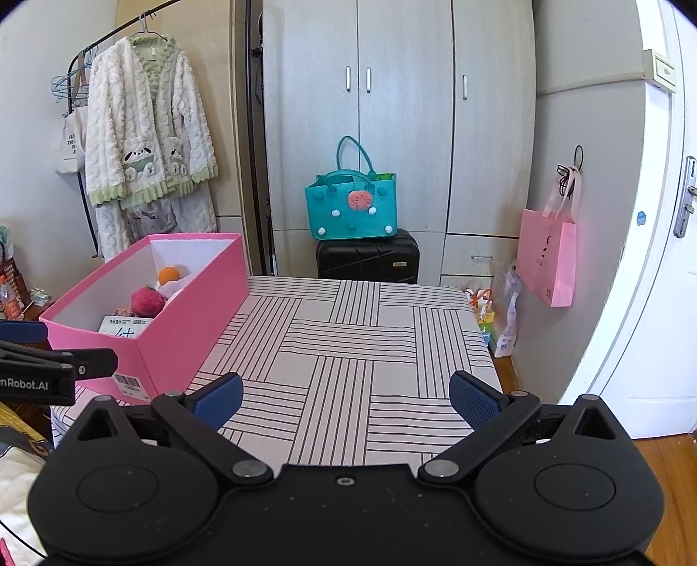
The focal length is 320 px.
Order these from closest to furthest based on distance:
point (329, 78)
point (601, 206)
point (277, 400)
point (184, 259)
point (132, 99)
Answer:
1. point (277, 400)
2. point (184, 259)
3. point (601, 206)
4. point (132, 99)
5. point (329, 78)

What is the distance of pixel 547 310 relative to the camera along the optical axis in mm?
971

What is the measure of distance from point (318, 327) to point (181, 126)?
106.7 centimetres

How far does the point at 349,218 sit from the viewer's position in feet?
3.449

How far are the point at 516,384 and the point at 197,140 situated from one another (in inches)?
63.97

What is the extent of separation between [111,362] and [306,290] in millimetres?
407

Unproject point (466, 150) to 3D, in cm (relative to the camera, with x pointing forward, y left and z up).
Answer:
(105.8, -45.5, 56.9)

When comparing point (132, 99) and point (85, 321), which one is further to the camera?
point (132, 99)

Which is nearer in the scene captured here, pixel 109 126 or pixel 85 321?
pixel 85 321

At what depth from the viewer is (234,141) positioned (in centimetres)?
118.0

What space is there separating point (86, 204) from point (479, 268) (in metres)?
1.874

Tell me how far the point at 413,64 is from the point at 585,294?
94.6cm

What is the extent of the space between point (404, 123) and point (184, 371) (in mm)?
1076

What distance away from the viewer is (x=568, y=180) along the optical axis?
756 mm

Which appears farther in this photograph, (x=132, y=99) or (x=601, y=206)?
(x=132, y=99)

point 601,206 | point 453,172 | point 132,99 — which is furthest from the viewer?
point 453,172

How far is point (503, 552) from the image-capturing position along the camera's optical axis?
0.111ft

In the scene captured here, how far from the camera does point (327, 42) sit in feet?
2.894

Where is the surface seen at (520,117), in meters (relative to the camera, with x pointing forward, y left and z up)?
(0.960, -0.671, 0.709)

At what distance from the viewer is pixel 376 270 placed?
1.089 m

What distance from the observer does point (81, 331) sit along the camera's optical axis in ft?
0.859

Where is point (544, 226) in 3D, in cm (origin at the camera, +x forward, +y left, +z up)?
(88.7, -64.5, 24.6)

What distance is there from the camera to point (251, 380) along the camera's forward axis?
0.370 metres
